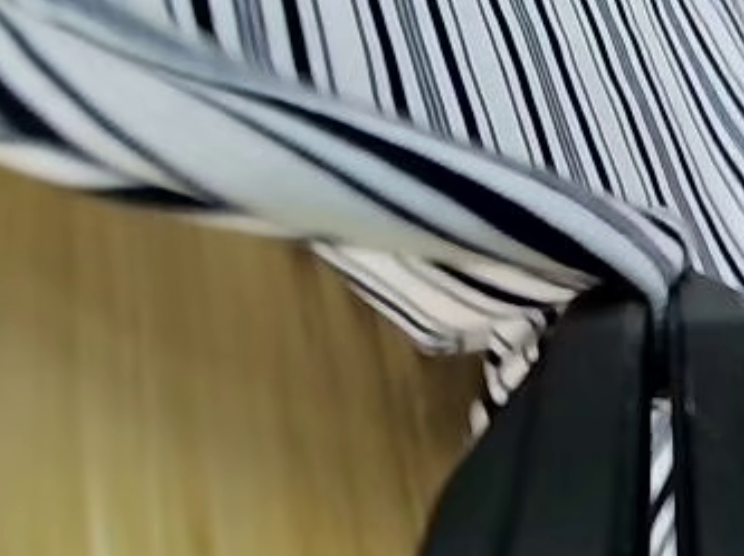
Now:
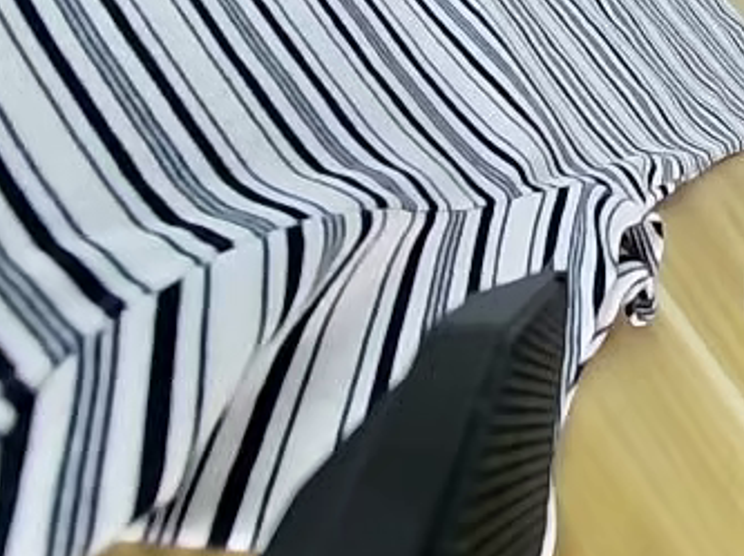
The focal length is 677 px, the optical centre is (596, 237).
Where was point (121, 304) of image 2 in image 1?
moved
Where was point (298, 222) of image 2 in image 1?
moved
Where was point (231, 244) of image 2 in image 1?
moved
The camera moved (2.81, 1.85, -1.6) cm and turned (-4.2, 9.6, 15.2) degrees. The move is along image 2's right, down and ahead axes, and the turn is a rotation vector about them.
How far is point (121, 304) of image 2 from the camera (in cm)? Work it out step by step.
Same point in image 1: it moved, so can't triangulate
Depth by eye ≈ 13.2 cm
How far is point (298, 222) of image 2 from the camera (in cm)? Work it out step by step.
Same point in image 1: it moved, so can't triangulate
Depth by eye ≈ 16.3 cm
